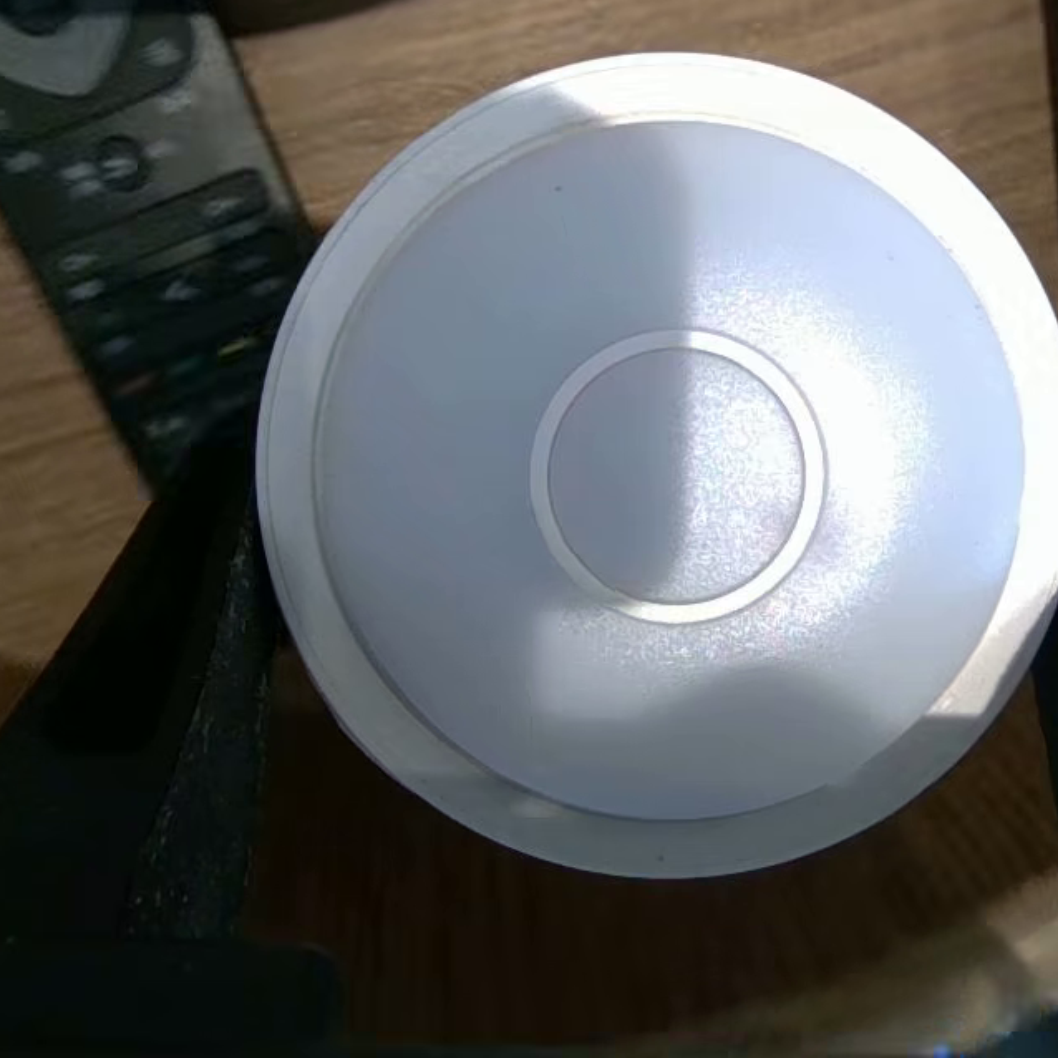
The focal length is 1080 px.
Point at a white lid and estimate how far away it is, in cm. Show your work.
Position in the image: (669, 413)
Edges: (669, 55), (669, 874)
Size in pixels = 874 - 55 = 819 px
Actual size ≈ 6.9 cm
Depth = focal length · actual size / size in pixels = 1080 · 6.9 / 819 = 9.1 cm
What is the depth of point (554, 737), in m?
0.090
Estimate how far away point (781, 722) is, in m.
0.090
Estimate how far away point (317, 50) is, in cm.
20.5
